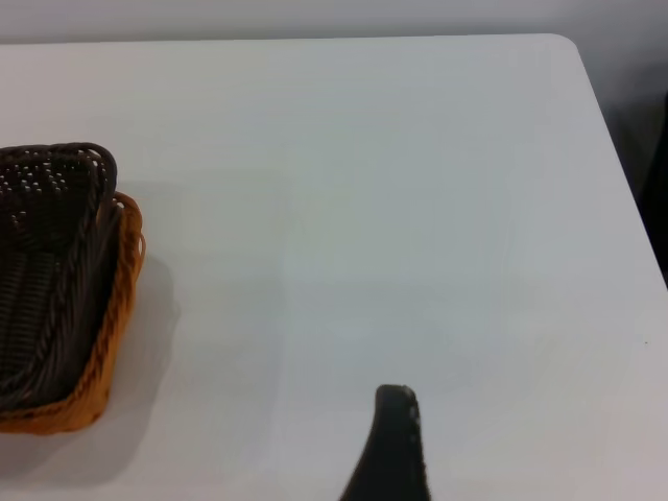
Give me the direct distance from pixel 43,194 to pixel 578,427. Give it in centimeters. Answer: 43.7 cm
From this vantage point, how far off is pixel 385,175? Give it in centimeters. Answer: 62.6 cm
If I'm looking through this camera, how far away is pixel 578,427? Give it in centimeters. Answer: 47.8 cm
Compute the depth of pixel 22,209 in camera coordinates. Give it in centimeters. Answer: 49.0 cm
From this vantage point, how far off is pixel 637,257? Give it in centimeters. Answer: 56.5 cm
